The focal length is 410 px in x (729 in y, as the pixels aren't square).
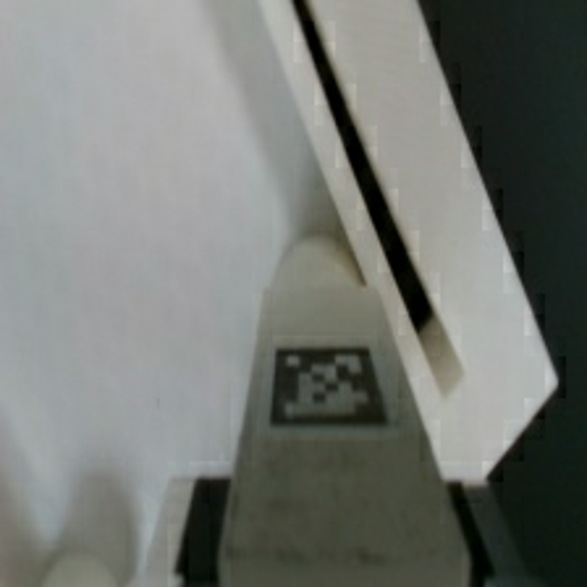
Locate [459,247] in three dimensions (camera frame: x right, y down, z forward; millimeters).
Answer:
(43, -6, 109)

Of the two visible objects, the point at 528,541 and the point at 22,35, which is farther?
the point at 528,541

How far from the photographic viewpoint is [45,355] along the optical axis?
0.141 m

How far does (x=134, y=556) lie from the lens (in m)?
0.152

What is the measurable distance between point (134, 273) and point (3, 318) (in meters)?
0.046

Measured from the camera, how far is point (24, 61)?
12.6 cm

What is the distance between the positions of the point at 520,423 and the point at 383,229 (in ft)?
0.161

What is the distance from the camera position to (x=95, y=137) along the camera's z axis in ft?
0.424

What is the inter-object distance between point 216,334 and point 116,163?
0.142 ft

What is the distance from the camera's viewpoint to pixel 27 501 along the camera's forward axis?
0.491 ft

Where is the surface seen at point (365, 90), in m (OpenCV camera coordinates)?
(0.017, -0.028, 0.103)

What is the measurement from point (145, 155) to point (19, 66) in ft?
0.131

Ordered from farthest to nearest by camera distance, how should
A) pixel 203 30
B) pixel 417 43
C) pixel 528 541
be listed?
pixel 528 541 → pixel 203 30 → pixel 417 43

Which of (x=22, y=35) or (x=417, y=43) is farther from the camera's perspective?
(x=22, y=35)

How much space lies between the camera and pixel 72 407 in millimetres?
144

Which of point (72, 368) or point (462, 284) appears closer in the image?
point (462, 284)

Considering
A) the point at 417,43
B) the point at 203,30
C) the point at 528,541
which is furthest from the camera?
the point at 528,541

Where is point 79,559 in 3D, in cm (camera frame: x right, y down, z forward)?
(-8.1, 5.6, 15.4)

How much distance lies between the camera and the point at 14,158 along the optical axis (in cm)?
13.0

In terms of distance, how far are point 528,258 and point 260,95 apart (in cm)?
9.2

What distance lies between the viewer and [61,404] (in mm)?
144

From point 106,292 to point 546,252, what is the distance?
0.145 m

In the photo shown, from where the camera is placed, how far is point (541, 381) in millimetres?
116
